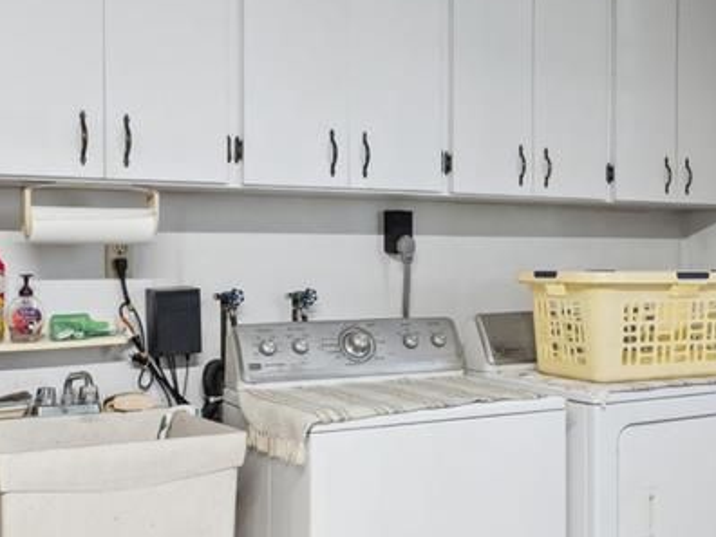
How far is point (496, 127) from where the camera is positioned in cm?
318

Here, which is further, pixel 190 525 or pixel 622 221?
pixel 622 221

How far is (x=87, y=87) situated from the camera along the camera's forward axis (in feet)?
8.53

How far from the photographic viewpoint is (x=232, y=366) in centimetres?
294

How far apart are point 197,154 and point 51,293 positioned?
55 cm

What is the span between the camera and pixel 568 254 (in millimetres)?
3735

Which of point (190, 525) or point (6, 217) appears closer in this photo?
point (190, 525)

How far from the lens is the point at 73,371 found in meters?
2.92

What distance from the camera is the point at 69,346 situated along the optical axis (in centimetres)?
279

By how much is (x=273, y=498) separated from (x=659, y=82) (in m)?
1.96

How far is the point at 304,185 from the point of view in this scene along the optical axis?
2867 mm

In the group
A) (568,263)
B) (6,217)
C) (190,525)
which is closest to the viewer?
(190,525)

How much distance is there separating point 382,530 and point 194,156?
105 centimetres

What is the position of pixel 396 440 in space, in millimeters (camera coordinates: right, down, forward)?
(98, 401, 2451)

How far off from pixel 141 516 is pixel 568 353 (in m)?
1.25

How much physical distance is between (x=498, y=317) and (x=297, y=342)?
0.66 m

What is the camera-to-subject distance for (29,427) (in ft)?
8.81

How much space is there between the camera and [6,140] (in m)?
2.53

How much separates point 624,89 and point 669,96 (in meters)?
0.22

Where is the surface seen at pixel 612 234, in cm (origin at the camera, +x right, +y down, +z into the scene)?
(97, -13, 384)

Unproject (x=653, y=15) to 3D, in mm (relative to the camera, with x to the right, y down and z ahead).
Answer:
(1025, -881, 3462)

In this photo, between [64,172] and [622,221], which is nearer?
[64,172]

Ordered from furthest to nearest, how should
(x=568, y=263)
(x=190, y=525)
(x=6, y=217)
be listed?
(x=568, y=263)
(x=6, y=217)
(x=190, y=525)
